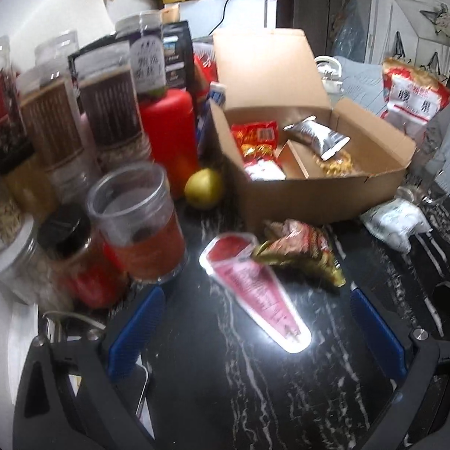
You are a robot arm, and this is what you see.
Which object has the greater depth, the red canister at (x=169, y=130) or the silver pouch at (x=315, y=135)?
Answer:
the silver pouch
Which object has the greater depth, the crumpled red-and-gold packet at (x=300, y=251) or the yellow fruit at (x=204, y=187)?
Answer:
the yellow fruit
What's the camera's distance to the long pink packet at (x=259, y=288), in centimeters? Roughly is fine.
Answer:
22 centimeters
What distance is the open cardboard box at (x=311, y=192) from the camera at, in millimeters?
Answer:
246 millimeters
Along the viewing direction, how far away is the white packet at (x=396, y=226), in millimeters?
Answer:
249 millimeters
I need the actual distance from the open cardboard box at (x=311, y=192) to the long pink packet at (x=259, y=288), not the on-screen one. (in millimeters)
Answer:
118 millimeters
